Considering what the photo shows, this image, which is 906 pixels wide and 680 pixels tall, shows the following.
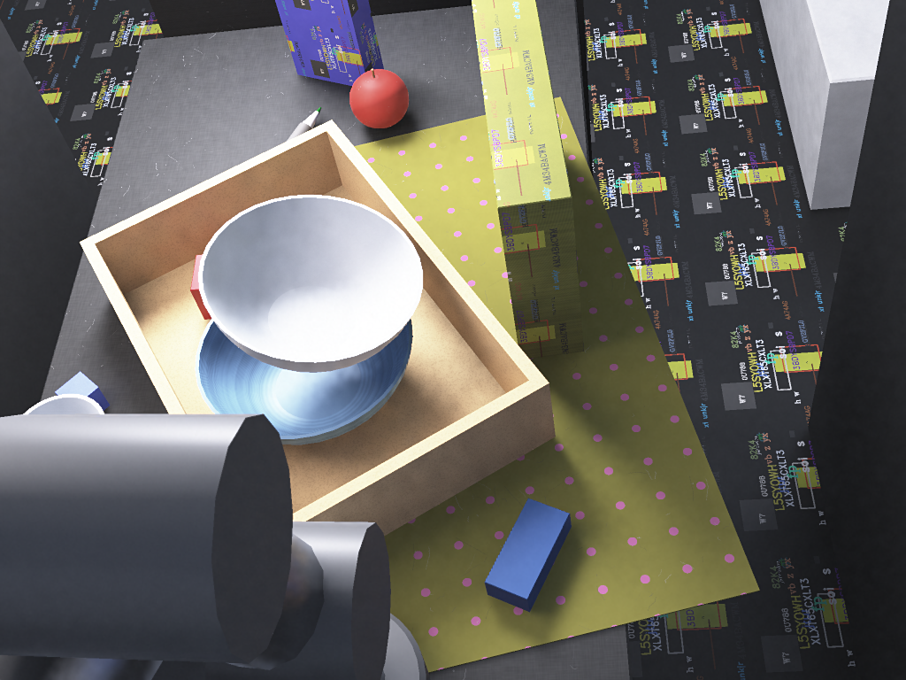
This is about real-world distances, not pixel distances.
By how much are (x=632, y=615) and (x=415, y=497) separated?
0.607ft

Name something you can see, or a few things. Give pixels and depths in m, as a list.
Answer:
- box [529, 178]: 0.857 m

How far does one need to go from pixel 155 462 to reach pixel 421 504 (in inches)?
18.29

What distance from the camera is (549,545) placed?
2.799 feet

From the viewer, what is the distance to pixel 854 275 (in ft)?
5.16

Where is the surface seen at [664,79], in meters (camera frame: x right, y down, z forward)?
(0.475, -0.586, 2.590)

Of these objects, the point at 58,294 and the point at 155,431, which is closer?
the point at 155,431

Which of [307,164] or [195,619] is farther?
[307,164]

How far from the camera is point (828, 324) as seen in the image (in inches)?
69.35

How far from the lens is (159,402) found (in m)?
1.02

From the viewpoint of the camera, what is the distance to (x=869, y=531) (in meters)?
1.59

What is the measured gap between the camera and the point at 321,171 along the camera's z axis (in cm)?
112.2

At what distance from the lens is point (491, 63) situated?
0.94 metres

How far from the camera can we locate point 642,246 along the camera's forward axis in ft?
7.53

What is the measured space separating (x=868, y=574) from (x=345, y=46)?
3.371 feet

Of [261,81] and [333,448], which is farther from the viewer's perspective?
[261,81]

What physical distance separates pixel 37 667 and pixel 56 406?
0.46 m

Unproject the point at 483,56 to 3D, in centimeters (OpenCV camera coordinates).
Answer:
(2.5, -23.4, 95.1)
